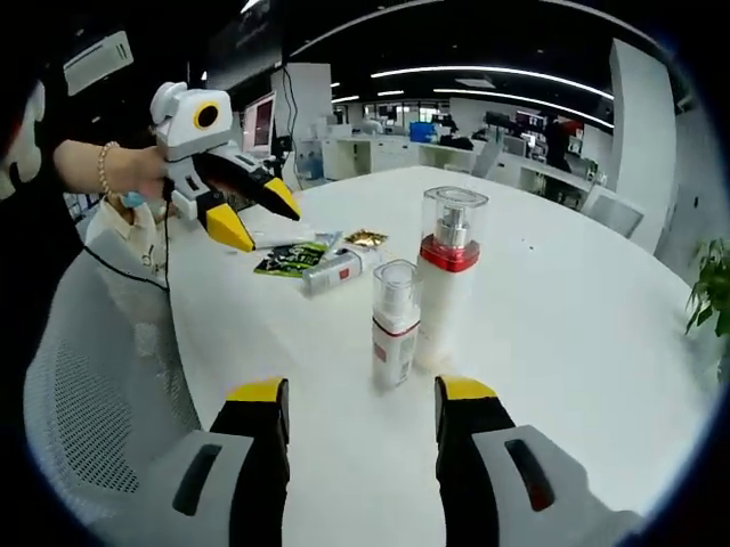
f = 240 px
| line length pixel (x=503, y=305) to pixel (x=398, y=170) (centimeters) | 90.3 |
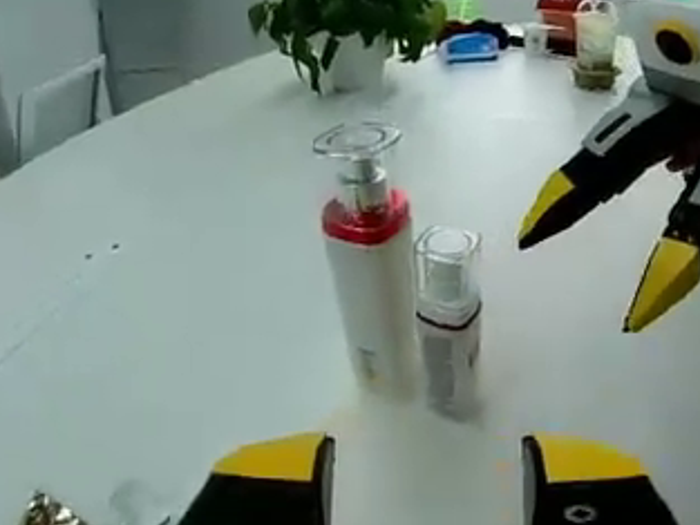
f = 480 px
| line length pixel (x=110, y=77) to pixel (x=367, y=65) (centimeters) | 348.0 |
